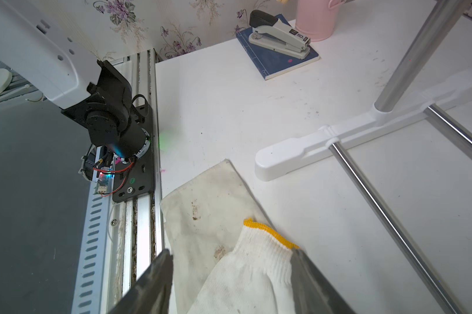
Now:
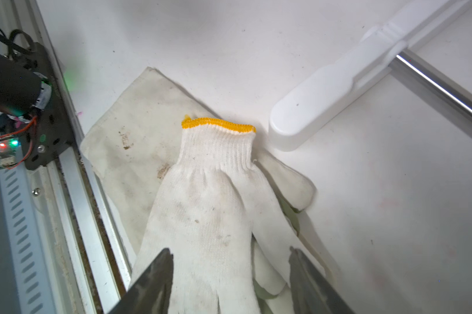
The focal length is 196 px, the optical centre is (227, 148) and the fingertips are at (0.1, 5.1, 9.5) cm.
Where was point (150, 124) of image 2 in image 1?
[217, 207]
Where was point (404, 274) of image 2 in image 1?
out of view
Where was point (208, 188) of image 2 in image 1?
[252, 284]
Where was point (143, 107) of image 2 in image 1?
[215, 191]
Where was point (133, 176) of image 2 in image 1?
[196, 248]
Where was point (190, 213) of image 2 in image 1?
[234, 301]
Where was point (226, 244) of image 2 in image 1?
out of view
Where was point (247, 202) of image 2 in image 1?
[281, 312]
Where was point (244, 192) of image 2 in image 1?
[281, 302]
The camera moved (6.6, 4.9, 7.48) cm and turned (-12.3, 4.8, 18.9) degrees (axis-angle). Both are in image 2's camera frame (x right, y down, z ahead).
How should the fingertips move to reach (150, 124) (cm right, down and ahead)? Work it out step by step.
In image 1: (217, 207)
Lens distortion: small
Corrected for the turn = (217, 207) rotated by (12.3, -4.8, -18.9) degrees = (214, 167)
Shift in x = 214 - 150 = 64 px
Pixels from centre = 214 - 227 = -13 px
Depth = (focal length * move right - pixels from centre * move ahead) / shift = (196 * 6.6 - (-13) * 7.48) / 64 = (1293.6 - (-97.24)) / 64 = 1390.84 / 64 = 21.7 cm
Right of the camera ≈ -8.5 cm
Down from the camera ≈ -2.4 cm
From the fingertips = (right, down, depth) - fingertips = (-8.5, -2.4, 21.7) - (0.1, 5.1, 9.5) = (-8.6, -7.5, 12.2) cm
Between the fingers? no
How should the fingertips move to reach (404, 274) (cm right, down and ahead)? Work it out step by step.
In image 1: out of view, so can't triangulate
Depth ≈ 15.3 cm
Right of the camera ≈ 13.8 cm
Down from the camera ≈ 9.2 cm
From the fingertips = (right, down, depth) - fingertips = (13.8, 9.2, 15.3) - (0.1, 5.1, 9.5) = (13.7, 4.1, 5.8) cm
Between the fingers? no
